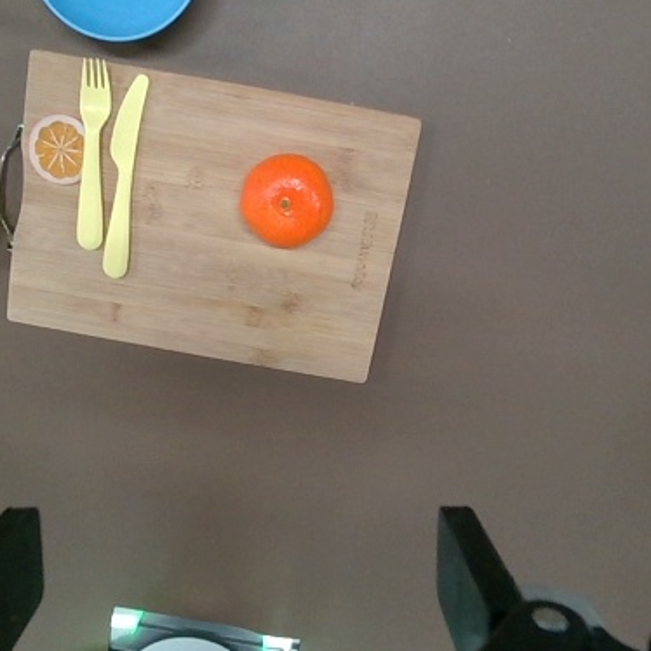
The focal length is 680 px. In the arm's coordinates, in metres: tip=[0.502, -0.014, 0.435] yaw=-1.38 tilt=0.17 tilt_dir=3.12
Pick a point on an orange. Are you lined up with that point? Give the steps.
Orange: at (288, 194)
Going straight down, the gripper lands at: (287, 226)
Offset right in the image: about 0.002 m
Offset up in the image: about 0.024 m
Image right, in the arm's axes = (cos(yaw), sin(yaw)) = (cos(-1.38), sin(-1.38)) = (0.190, -0.982)
Image up, in the arm's axes = (-sin(yaw), cos(yaw)) = (0.982, 0.190)
Move = offset right * image right + offset up * image up = 0.002 * (0.190, -0.982) + 0.024 * (0.982, 0.190) = (0.024, 0.003) m
Target = tip + move = (0.502, -0.014) + (0.024, 0.003) = (0.526, -0.011) m
Length of the move = sqrt(0.024^2 + 0.003^2) = 0.024 m
Lined up (within 0.02 m)? 0.024 >= 0.02, so no
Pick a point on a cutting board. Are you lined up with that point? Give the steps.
Cutting board: at (206, 289)
Going straight down, the gripper lands at: (287, 226)
Offset right in the image: about -0.074 m
Offset up in the image: about -0.066 m
Image right, in the arm's axes = (cos(yaw), sin(yaw)) = (cos(-1.38), sin(-1.38)) = (0.190, -0.982)
Image up, in the arm's axes = (-sin(yaw), cos(yaw)) = (0.982, 0.190)
Move = offset right * image right + offset up * image up = -0.074 * (0.190, -0.982) + (-0.066) * (0.982, 0.190) = (-0.079, 0.060) m
Target = tip + move = (0.502, -0.014) + (-0.079, 0.060) = (0.423, 0.046) m
Length of the move = sqrt((-0.079)^2 + 0.060^2) = 0.099 m
Lined up (within 0.02 m)? 0.099 >= 0.02, so no
